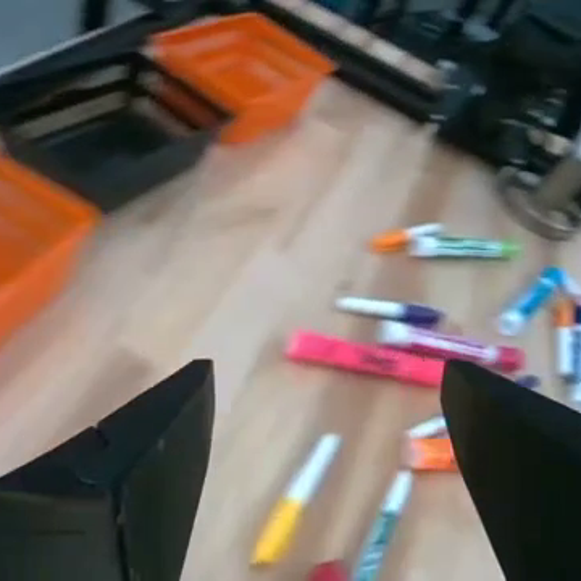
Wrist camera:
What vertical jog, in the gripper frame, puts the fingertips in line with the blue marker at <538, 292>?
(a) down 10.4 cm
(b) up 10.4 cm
a
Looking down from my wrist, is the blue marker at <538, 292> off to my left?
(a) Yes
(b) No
b
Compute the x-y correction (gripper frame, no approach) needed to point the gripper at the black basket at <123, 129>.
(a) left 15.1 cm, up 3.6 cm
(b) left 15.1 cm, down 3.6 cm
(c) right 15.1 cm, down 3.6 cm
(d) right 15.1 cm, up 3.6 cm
a
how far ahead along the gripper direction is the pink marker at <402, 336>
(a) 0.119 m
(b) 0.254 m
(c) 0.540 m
b
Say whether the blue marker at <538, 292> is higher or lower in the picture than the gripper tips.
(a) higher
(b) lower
a
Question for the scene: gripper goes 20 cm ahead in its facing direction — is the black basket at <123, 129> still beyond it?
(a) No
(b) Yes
b
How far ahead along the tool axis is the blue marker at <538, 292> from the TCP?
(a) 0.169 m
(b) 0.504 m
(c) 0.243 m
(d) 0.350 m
d
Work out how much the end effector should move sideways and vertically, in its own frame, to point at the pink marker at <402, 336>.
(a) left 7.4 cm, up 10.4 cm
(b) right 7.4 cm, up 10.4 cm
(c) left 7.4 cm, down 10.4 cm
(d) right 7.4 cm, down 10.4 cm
d
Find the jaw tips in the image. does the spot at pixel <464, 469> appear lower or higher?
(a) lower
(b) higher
a
